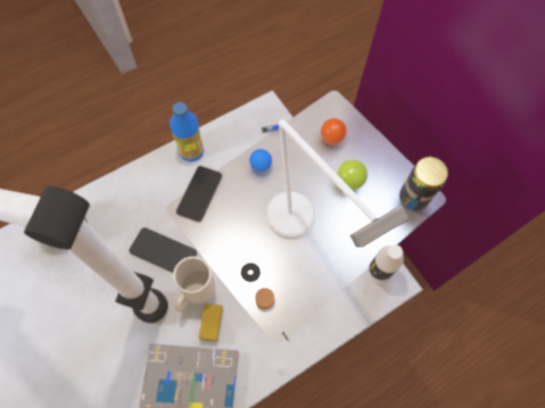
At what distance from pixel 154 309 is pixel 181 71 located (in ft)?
4.987

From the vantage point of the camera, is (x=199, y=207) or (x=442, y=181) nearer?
(x=442, y=181)

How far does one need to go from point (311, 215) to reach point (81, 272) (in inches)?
21.41

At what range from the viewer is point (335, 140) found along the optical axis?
1.222 m

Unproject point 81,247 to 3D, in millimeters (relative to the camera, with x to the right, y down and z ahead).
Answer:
(-252, 57, 654)

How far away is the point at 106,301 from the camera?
1.097m

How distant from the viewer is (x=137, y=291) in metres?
0.903

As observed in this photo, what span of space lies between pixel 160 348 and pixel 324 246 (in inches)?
17.06

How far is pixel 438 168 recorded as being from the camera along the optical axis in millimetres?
1084

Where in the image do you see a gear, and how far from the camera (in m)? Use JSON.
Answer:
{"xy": [253, 275], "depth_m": 1.114}

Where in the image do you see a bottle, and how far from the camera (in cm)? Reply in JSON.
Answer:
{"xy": [187, 133], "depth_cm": 112.3}

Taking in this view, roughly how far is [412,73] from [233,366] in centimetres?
90.0

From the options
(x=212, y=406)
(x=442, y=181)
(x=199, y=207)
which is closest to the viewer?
(x=212, y=406)

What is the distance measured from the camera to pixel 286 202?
1.180 m

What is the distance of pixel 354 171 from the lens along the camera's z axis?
1158 millimetres

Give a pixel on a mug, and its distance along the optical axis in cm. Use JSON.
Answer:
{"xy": [193, 280], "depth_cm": 111.5}

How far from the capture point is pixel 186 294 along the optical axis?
1033 mm

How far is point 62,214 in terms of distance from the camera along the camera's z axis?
0.586m

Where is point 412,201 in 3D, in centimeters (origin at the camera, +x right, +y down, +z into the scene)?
(33.4, -0.5, 115.4)
